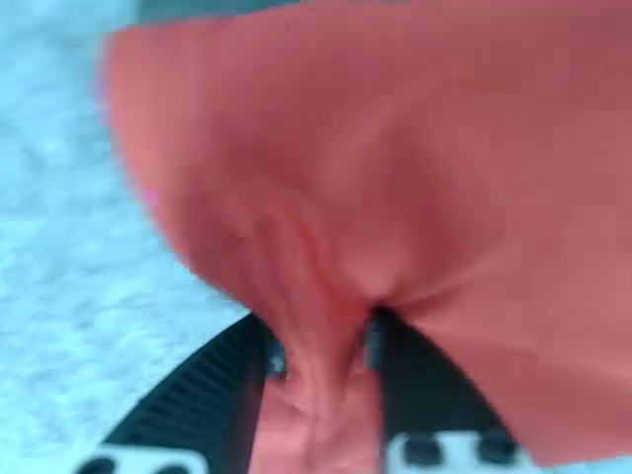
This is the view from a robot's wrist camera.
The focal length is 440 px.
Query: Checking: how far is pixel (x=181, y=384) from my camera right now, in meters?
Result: 0.095m
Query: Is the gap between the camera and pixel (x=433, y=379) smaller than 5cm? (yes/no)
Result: No
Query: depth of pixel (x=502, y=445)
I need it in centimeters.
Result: 7.7cm
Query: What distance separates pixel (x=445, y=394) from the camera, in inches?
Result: 3.6in
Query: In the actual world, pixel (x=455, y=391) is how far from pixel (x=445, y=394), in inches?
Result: 0.1in
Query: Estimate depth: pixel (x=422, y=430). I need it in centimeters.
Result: 8.1cm
